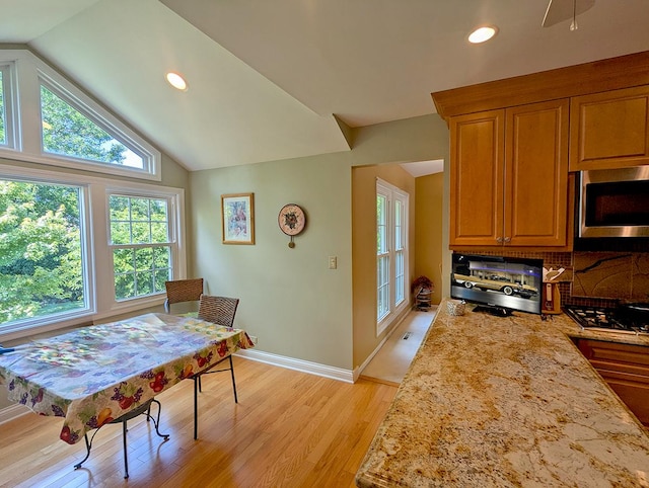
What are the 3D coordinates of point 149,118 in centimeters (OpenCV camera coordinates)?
(-181, -130, 305)

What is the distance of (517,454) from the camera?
0.77m

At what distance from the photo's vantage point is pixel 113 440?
2.12 m

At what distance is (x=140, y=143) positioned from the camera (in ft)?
10.9

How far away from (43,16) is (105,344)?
2470 millimetres

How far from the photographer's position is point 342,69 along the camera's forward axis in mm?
1842

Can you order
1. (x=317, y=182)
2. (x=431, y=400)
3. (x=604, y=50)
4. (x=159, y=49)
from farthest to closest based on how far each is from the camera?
1. (x=317, y=182)
2. (x=159, y=49)
3. (x=604, y=50)
4. (x=431, y=400)

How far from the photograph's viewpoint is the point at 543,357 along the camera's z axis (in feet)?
4.34

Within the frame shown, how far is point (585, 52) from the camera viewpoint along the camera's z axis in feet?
5.04

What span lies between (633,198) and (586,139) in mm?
415

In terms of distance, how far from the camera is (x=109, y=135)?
312 centimetres

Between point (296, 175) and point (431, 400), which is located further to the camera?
point (296, 175)

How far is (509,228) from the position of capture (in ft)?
6.11

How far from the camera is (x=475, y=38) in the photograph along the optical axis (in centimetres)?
151

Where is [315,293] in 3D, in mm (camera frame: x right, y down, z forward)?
(-89, 508, 3043)

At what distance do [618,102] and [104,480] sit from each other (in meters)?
3.67

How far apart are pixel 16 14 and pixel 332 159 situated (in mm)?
2557

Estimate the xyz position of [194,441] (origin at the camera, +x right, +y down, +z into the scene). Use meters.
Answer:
(-0.94, 1.42, 2.12)

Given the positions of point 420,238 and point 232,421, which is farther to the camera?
point 420,238

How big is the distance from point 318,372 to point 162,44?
315 cm

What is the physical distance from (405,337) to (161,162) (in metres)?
3.83

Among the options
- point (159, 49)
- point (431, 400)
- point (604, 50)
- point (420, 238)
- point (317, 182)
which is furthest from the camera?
point (420, 238)

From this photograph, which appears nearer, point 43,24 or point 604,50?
point 604,50
